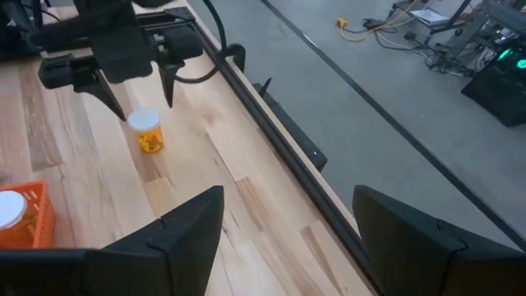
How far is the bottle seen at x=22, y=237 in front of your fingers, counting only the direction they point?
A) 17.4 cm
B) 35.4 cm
A)
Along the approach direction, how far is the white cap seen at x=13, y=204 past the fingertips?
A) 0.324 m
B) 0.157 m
B)
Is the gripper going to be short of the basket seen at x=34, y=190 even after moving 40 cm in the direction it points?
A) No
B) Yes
A)
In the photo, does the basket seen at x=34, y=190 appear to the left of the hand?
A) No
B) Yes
B)
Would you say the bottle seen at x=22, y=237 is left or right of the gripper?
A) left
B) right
A)
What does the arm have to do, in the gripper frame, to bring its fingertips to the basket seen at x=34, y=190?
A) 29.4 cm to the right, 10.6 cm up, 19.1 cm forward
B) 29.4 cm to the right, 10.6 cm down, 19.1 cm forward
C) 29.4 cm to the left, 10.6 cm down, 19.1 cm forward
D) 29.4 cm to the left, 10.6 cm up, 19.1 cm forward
C)
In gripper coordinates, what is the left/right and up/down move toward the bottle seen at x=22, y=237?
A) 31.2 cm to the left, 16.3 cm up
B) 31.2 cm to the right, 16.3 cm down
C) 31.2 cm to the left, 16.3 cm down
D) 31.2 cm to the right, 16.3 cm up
C)
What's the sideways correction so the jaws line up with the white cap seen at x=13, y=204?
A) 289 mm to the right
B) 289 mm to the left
B)
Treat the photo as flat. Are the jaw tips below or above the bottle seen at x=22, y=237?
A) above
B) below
A)
